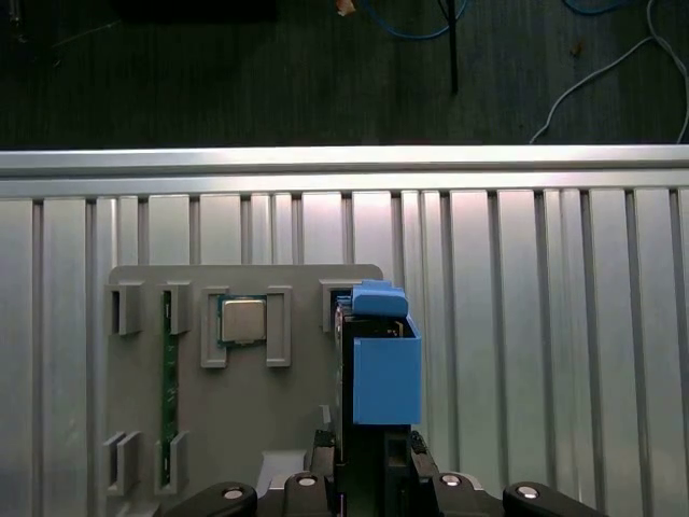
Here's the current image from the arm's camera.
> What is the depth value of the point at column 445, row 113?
Depth: 1.159 metres.
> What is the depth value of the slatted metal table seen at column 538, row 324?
Depth: 0.341 metres.
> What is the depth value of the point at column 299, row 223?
Depth: 0.335 metres.
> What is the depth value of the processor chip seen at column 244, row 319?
Depth: 0.310 metres.
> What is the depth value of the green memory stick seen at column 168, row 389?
Depth: 0.298 metres.
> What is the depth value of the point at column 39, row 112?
Depth: 1.101 metres.
